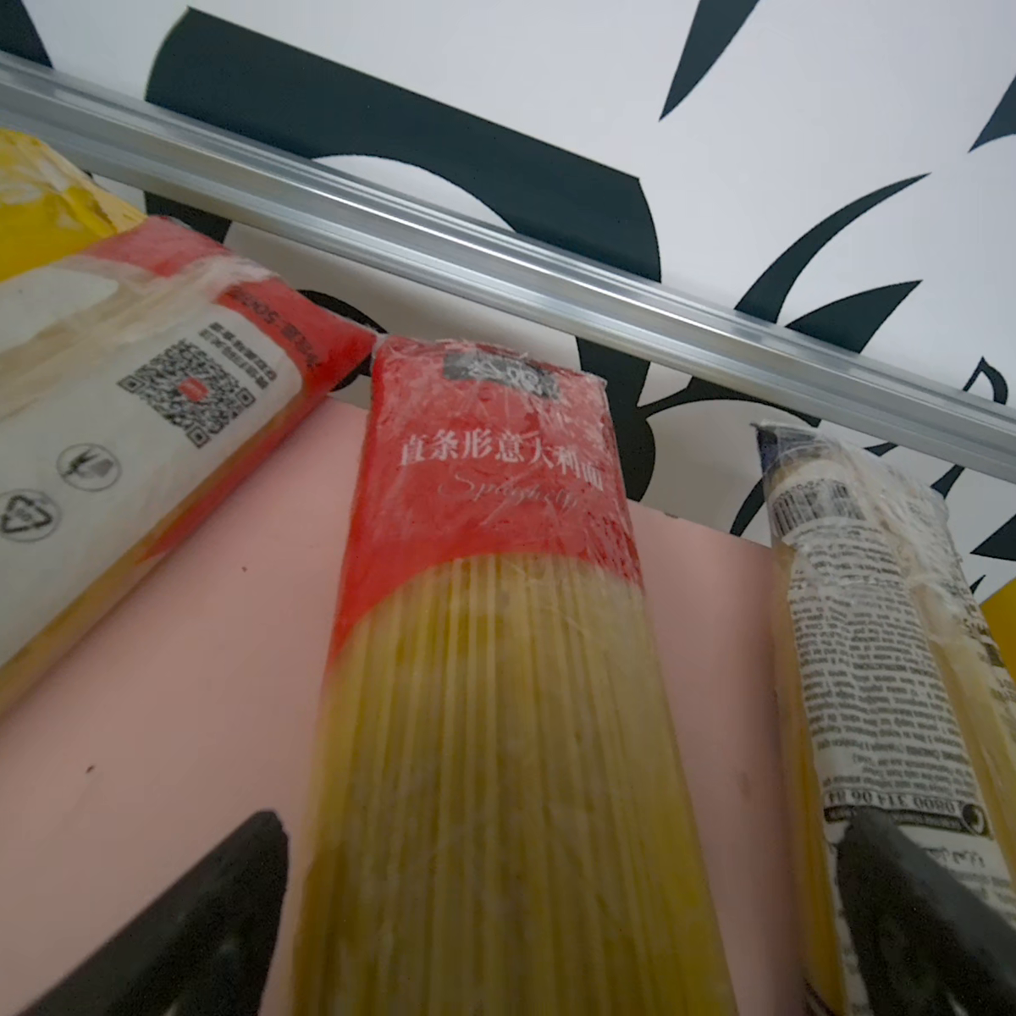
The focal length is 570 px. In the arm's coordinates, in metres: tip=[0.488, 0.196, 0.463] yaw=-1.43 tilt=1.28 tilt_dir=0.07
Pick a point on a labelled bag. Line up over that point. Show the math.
Labelled bag: at (20, 442)
Where the gripper would land: (555, 847)
Error right in the image ≈ -0.119 m
Error up in the image ≈ 0.065 m
Image right, in the arm's axes = (cos(yaw), sin(yaw)) = (cos(-1.43), sin(-1.43)) = (0.140, -0.990)
Image up, in the arm's axes = (-sin(yaw), cos(yaw)) = (0.990, 0.140)
Move = error right · image right + error up · image up = -0.119 · (0.140, -0.990) + 0.065 · (0.990, 0.140) = (0.048, 0.127) m
Target = tip + move = (0.488, 0.196) + (0.048, 0.127) = (0.536, 0.323) m
Length of the move = √(0.048² + 0.127²) = 0.136 m
Lined up before moving (within 0.02 m)? 0.136 ≥ 0.02, so no
